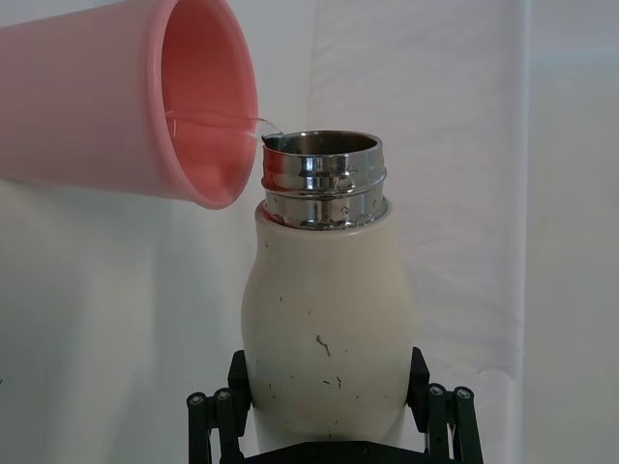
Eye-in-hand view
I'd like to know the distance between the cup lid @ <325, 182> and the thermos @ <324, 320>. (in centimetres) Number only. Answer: 4.4
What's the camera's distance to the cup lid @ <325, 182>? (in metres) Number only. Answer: 0.112
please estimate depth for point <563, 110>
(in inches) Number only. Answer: 22.5
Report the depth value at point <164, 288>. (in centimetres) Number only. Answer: 23.4
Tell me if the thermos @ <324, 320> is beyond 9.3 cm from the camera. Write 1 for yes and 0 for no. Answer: 1
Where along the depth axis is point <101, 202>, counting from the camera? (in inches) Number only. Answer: 7.1
